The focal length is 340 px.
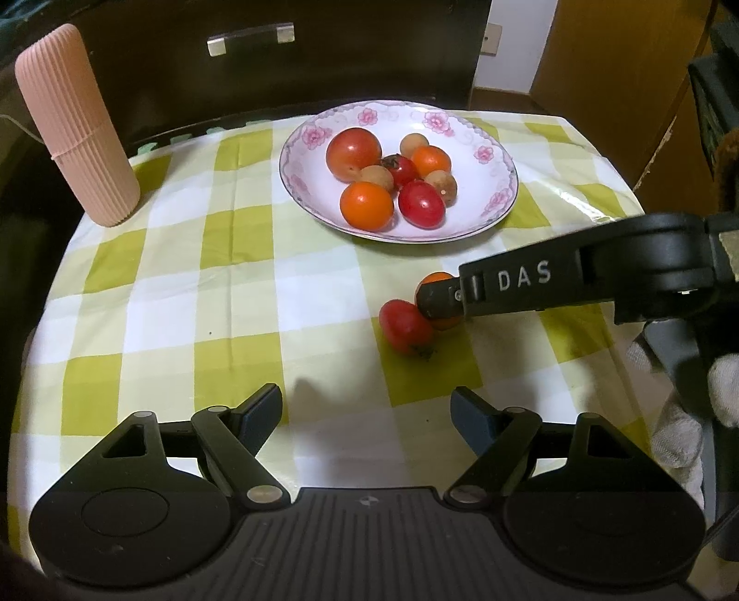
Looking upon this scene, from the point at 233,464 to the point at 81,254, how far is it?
288 millimetres

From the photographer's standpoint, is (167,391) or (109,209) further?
(109,209)

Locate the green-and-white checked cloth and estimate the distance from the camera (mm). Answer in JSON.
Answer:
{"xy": [184, 277], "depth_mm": 221}

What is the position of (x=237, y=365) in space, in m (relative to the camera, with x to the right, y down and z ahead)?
(-0.077, 0.031, 0.193)

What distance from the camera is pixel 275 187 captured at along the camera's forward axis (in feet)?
0.881

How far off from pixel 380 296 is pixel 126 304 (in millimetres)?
184

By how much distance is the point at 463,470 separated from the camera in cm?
17.0

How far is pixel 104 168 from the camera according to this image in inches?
7.87

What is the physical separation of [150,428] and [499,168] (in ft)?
0.936

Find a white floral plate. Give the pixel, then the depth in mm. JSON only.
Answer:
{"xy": [485, 134], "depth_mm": 265}

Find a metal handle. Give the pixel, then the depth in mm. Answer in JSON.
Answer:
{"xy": [249, 39], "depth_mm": 255}

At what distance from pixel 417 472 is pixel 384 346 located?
76 mm

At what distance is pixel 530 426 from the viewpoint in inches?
3.53

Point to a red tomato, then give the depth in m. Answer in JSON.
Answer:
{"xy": [407, 326], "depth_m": 0.189}

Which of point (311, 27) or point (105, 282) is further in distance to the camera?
point (311, 27)

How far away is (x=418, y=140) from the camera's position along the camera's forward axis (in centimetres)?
26.4

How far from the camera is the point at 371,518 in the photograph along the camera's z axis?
0.179 ft

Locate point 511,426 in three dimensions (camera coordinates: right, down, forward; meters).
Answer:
(0.041, 0.032, 0.090)

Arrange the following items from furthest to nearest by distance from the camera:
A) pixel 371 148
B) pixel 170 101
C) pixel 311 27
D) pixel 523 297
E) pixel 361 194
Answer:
pixel 170 101
pixel 311 27
pixel 371 148
pixel 361 194
pixel 523 297

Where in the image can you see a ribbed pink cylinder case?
(76, 126)

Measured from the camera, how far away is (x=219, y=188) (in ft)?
0.875

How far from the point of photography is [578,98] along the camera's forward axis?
2.031 ft

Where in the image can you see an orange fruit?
(437, 277)
